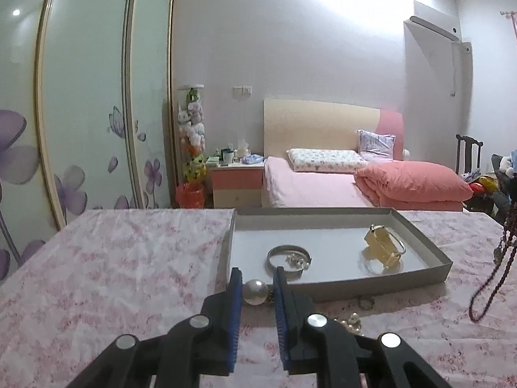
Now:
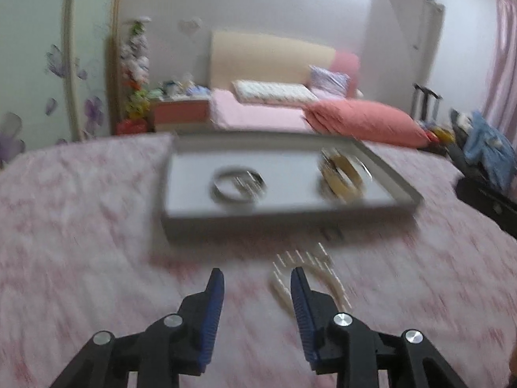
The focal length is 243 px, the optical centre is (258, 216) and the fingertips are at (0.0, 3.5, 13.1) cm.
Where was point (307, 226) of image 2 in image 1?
[346, 297]
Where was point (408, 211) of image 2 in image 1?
[439, 275]
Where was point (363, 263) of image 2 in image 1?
[390, 326]
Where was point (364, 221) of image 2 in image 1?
[397, 288]
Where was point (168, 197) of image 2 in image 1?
[229, 267]
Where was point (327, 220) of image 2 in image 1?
[364, 289]
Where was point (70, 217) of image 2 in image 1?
[142, 275]
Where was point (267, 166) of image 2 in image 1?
[315, 241]
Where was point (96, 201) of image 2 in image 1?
[165, 265]
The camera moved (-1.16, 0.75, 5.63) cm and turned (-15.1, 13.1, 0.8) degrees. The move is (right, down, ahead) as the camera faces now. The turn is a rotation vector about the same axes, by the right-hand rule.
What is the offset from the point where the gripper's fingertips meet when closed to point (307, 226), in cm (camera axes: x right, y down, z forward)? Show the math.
Match in image 1: (346, 297)
Lens distortion: too large to triangulate
Depth by eye ~ 24.3 cm
Right of the camera = (x - centre x) * depth / focal length = (307 - 258) * 24.3 / 243 = 4.9 cm
Down from the camera = (y - centre y) * depth / focal length = (226 - 216) * 24.3 / 243 = 1.0 cm
From the fingertips = (right, down, depth) - fingertips = (4.9, 1.0, 24.3) - (0.0, 3.5, 13.1) = (4.9, -2.5, 11.2) cm
Between the fingers? no
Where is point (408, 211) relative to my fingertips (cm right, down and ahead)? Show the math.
Match in image 1: (439, 275)
Lens distortion: too large to triangulate
Depth by eye ~ 27.8 cm
Right of the camera ~ 20.0 cm
Down from the camera ~ -0.6 cm
From the fingertips = (right, down, depth) - fingertips = (20.0, -0.6, 27.8) - (0.0, 3.5, 13.1) = (20.0, -4.1, 14.7) cm
Between the fingers? no
